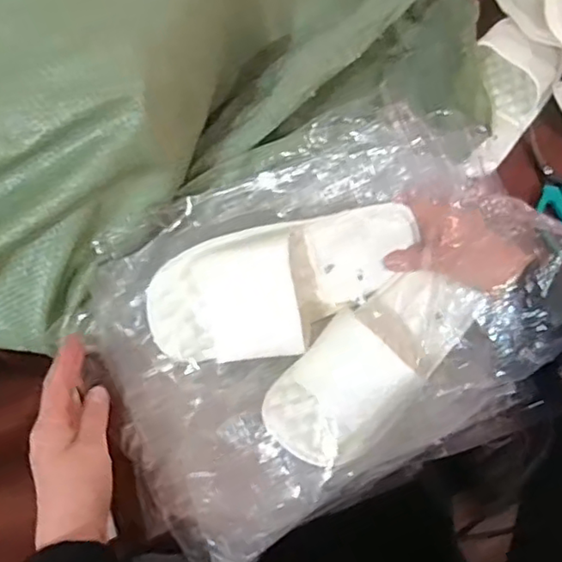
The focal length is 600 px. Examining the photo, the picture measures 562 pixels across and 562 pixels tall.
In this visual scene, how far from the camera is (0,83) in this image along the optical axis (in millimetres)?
478

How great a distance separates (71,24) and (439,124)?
13.25 inches

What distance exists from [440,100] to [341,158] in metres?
0.174

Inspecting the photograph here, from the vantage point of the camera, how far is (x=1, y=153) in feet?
1.445

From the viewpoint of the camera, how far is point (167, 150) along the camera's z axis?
19.50 inches

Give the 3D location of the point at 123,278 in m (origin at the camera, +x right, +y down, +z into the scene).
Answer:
(-0.131, 0.000, 0.518)

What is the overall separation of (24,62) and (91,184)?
0.364ft

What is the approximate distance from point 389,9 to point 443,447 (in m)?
0.422

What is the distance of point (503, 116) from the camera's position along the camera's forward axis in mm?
634

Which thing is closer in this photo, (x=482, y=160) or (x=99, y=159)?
(x=99, y=159)

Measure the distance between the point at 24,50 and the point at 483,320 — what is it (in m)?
0.406

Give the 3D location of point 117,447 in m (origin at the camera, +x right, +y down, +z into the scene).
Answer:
(-0.133, 0.138, 0.498)

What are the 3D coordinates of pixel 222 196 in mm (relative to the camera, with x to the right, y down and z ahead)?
(-51, -75, 552)

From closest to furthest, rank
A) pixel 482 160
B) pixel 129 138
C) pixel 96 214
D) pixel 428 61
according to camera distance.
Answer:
pixel 129 138, pixel 96 214, pixel 482 160, pixel 428 61

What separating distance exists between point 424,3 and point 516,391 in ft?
1.574

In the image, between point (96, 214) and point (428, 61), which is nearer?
point (96, 214)

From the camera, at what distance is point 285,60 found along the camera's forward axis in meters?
0.590

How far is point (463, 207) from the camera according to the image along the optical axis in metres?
0.461

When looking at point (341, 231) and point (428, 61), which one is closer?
point (341, 231)

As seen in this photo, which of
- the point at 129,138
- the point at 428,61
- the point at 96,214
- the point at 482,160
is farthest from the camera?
the point at 428,61

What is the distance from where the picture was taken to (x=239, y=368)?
1.582 ft

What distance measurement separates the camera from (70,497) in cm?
40.0

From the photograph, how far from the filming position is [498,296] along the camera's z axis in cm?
42.9
